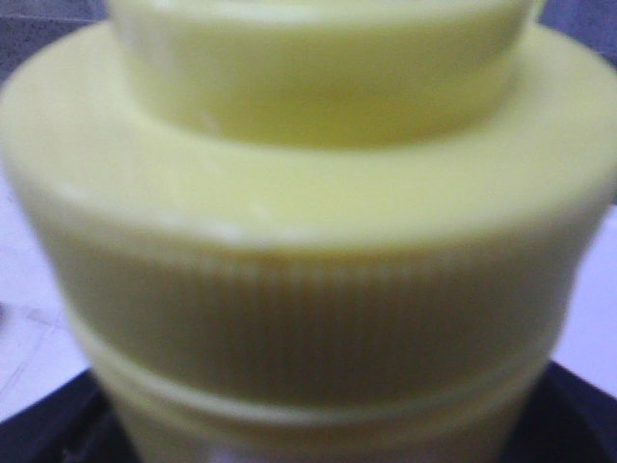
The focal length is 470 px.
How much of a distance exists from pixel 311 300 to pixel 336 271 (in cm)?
1.2

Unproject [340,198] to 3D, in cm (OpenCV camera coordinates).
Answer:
(1.2, -0.7, 15.7)

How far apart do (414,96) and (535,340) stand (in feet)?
0.329

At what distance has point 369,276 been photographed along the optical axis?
14.6 cm

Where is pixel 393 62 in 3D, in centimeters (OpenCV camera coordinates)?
(2.9, -5.3, 15.9)

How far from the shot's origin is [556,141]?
17.7cm

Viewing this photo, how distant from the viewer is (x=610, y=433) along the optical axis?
0.065 m

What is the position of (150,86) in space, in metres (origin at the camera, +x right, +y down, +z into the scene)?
(-0.059, -0.051, 0.182)

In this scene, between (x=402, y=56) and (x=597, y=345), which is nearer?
(x=402, y=56)

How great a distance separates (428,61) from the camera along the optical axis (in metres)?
0.163

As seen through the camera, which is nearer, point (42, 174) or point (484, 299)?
point (484, 299)

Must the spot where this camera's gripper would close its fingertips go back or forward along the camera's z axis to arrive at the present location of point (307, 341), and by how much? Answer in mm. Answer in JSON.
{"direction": "forward", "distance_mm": 29}

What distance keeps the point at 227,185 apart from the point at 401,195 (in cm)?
6.0

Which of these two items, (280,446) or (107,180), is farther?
(107,180)

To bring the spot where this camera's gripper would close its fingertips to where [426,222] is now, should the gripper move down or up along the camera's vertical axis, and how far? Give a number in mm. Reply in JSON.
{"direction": "up", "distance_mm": 31}

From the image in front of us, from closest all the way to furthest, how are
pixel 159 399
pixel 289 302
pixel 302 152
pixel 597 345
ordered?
pixel 159 399 < pixel 289 302 < pixel 302 152 < pixel 597 345

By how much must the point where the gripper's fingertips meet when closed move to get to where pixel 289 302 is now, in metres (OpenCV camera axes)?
(-0.008, -0.007, 0.029)

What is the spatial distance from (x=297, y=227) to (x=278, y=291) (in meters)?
0.021

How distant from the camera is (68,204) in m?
0.168

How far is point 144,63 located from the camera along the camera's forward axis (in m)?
0.182

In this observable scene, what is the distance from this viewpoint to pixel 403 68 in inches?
6.32

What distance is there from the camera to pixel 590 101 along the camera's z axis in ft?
0.639

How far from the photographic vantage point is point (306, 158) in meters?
0.167

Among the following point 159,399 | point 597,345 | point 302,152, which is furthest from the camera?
point 597,345

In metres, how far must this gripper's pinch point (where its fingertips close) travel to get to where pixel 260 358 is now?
0.036

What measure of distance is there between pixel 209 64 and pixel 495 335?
12.7 centimetres
